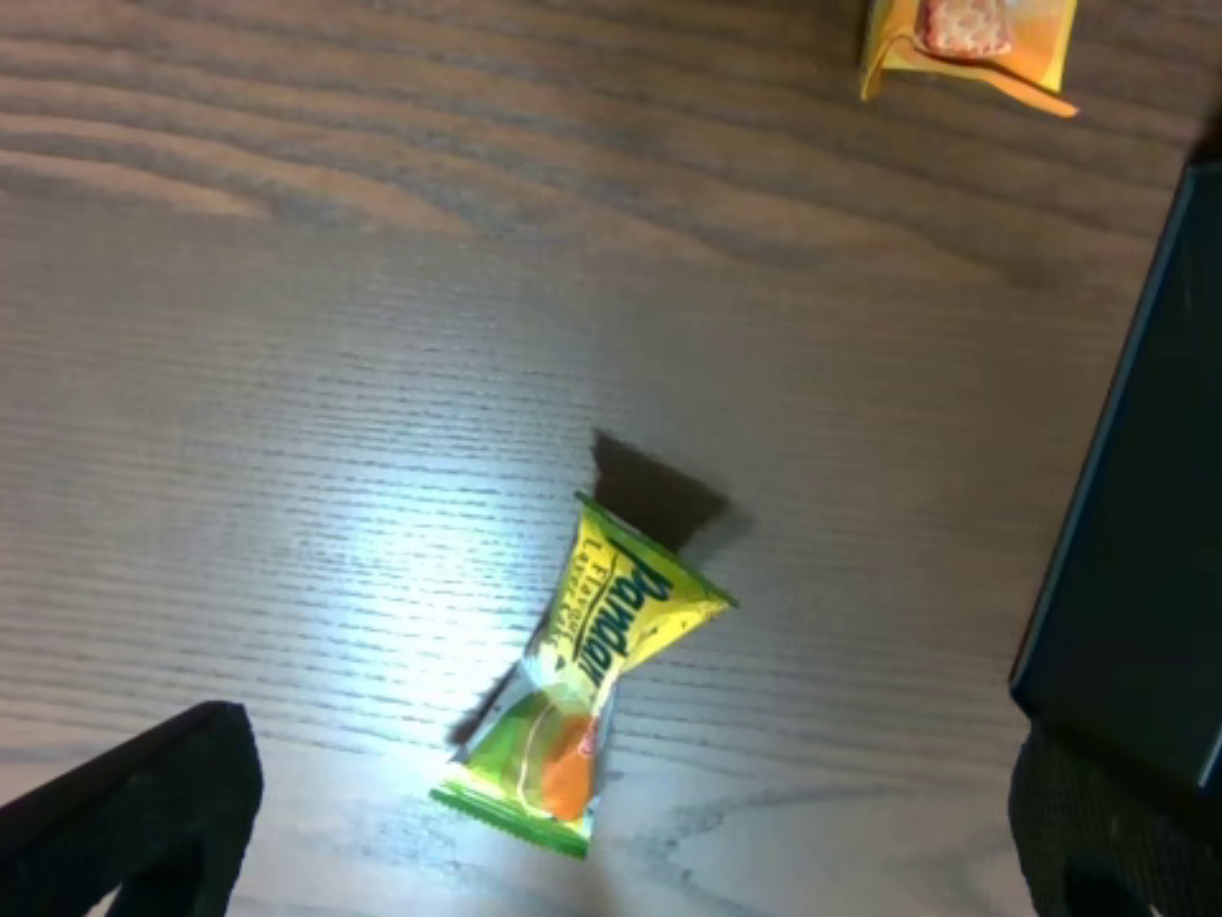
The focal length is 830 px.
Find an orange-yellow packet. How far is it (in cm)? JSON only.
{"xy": [1011, 59], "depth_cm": 21.1}
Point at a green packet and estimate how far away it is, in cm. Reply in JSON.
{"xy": [632, 599], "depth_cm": 23.8}
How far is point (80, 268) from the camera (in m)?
0.240
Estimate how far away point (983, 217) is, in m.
0.246
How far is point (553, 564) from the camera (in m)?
0.271
